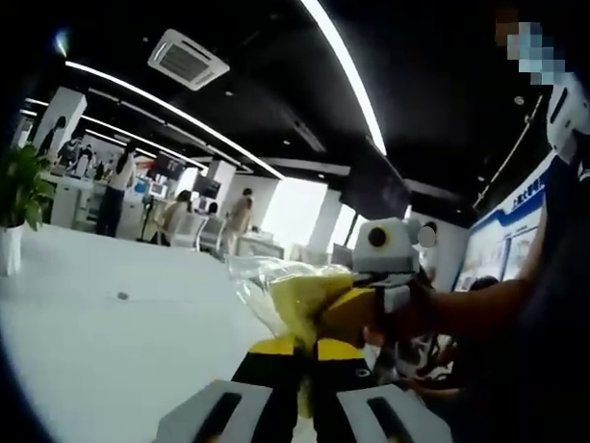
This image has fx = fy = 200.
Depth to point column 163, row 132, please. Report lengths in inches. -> roughly 168.4 inches
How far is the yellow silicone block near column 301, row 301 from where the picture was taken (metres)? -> roughly 0.110 metres
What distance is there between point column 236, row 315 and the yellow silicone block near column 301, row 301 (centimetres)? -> roughly 57.1 centimetres
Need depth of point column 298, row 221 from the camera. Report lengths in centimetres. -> roughly 470.7 centimetres
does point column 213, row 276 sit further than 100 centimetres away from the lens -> no
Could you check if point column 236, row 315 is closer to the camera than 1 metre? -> yes
